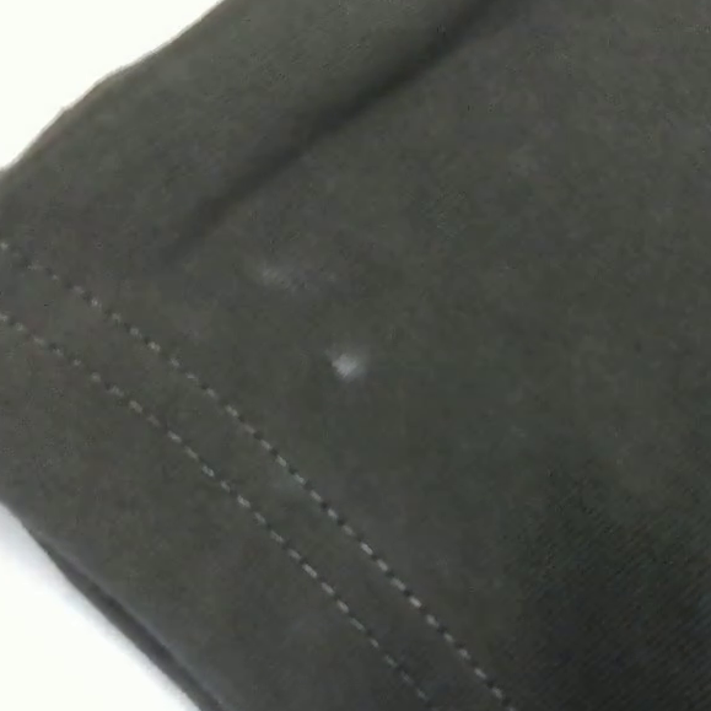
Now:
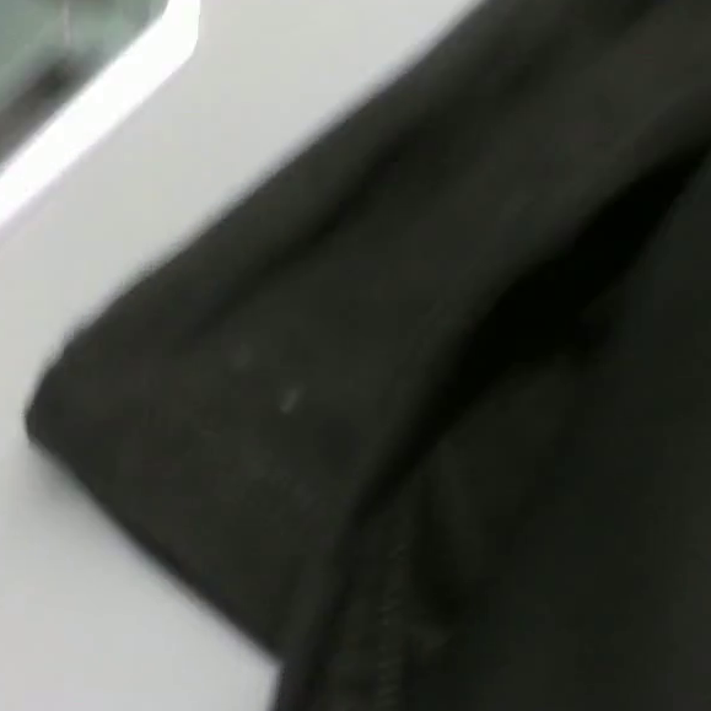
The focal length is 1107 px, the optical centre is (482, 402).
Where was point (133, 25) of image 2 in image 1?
out of view
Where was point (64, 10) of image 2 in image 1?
out of view
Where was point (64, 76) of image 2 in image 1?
out of view
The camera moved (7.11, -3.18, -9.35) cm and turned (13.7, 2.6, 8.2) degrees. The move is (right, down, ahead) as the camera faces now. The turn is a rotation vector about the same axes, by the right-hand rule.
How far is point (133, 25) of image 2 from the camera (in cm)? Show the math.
In image 1: out of view, so can't triangulate
Estimated depth ≈ 24.5 cm
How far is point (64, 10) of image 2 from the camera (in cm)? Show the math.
In image 1: out of view, so can't triangulate
Estimated depth ≈ 24.6 cm
